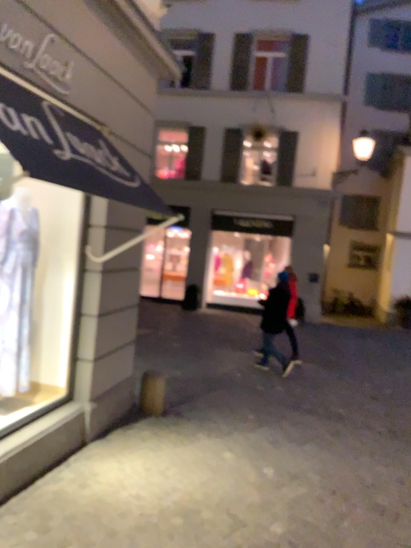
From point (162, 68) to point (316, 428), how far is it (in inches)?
159

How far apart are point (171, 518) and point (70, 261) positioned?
228cm

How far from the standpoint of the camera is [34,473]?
3.41m

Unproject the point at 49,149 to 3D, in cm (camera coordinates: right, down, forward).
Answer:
(-80, -61, 238)

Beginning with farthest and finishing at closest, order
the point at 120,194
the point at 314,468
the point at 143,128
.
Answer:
1. the point at 143,128
2. the point at 314,468
3. the point at 120,194

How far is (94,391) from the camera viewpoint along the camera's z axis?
4.34 m

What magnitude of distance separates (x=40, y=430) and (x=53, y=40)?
9.16 feet

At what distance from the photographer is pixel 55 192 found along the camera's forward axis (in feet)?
13.7

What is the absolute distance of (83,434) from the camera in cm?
409

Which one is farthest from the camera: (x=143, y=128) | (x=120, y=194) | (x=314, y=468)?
(x=143, y=128)

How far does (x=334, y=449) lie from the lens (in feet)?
14.8

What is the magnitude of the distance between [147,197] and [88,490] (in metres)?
2.13

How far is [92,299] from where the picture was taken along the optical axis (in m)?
4.11

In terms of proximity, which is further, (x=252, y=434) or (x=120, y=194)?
(x=252, y=434)

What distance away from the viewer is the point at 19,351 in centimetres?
368

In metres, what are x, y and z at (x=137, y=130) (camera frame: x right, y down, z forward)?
(-0.64, -1.29, 4.35)

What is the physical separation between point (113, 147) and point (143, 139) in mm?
765

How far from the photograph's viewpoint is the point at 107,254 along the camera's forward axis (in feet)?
14.0

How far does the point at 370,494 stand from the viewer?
12.4 ft

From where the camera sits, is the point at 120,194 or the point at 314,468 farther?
the point at 314,468

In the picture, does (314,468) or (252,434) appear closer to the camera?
(314,468)

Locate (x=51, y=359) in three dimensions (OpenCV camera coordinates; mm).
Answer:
(-1403, 838, 4227)

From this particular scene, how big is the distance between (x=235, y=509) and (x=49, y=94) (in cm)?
317
